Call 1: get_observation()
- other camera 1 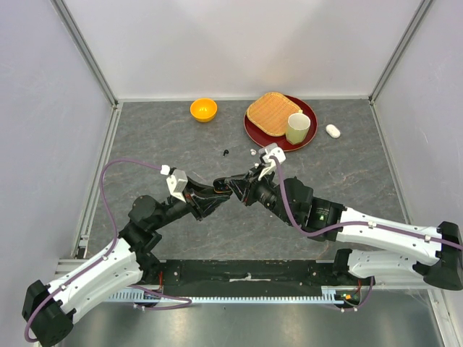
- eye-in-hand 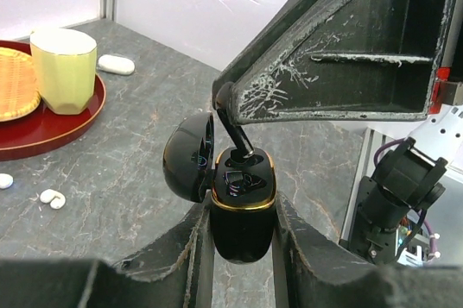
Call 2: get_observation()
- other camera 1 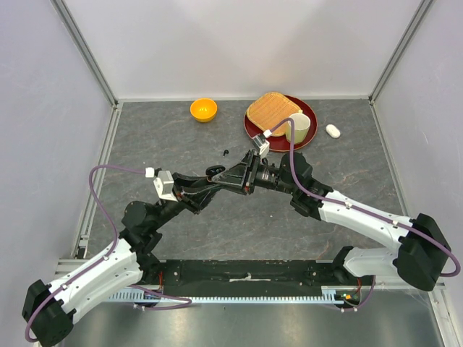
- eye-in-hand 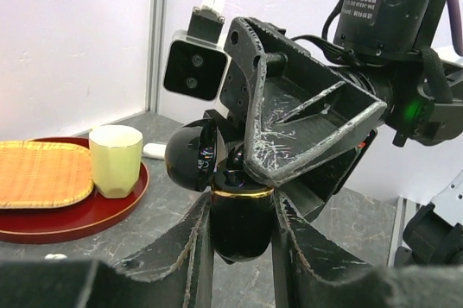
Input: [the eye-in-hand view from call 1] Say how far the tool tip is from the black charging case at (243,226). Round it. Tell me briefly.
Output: Estimated at 3 cm.
